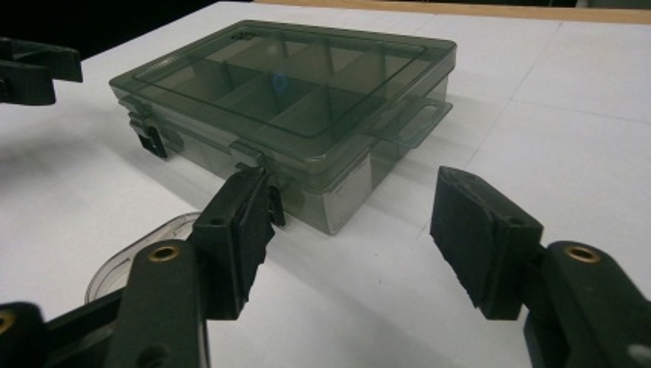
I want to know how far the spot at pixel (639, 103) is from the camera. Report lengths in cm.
About 20.2 cm

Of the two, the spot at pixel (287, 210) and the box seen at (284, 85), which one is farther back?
The box seen at (284, 85)

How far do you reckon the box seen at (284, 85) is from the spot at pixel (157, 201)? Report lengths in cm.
About 10.7 cm

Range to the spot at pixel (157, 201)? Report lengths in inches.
About 8.0 in

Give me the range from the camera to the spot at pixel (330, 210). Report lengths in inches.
About 5.9 in

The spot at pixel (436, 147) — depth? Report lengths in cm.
About 19.9 cm

